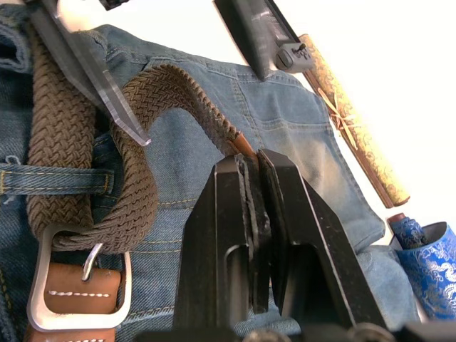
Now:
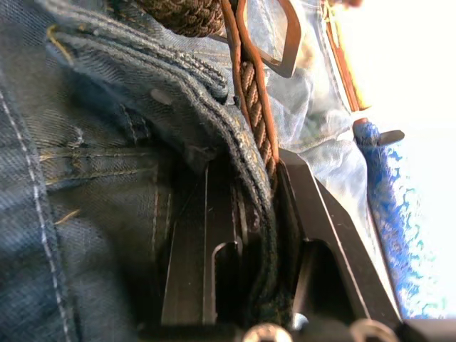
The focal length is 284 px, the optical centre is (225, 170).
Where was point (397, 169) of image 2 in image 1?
[442, 272]
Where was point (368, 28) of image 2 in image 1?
[388, 125]
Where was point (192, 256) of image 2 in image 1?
on the gripper
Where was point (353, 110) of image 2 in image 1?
[387, 206]
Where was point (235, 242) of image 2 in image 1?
on the gripper
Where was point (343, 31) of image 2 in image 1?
[361, 134]
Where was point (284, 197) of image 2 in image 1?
on the gripper
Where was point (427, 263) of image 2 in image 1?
out of view
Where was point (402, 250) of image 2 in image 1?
out of view
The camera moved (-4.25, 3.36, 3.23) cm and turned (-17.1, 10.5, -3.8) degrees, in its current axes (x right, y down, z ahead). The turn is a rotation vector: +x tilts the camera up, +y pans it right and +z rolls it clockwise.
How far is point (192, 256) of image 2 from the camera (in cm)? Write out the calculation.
Match in image 1: it moves with the camera, so can't triangulate
Estimated depth ≈ 5.7 cm
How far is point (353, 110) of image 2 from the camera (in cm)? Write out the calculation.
Match in image 1: (387, 206)
Lens distortion: small
Corrected for the turn = (387, 206) rotated by (17.1, -10.5, 3.8) degrees = (324, 129)
Disparity in x = 324 - 353 = -29 px
Pixels from centre = 324 - 225 = 99 px
Depth = (focal length × move right - pixels from centre × move ahead) / disparity = (284 × (-4.25) - 99 × 3.23) / (-29) = (-1207 - 319.77) / (-29) = -1526.77 / (-29) = 52.6 cm
